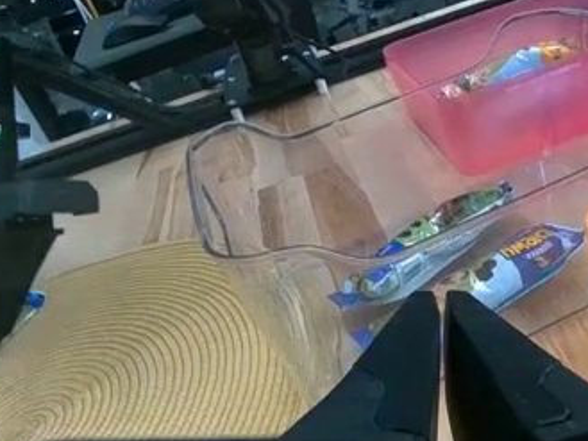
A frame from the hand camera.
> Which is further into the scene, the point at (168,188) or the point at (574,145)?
The point at (168,188) lies farther out.
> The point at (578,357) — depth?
259mm or so.
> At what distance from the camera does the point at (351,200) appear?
466mm from the camera.
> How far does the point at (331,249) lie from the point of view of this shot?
415mm.
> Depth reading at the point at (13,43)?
Maybe 456mm.
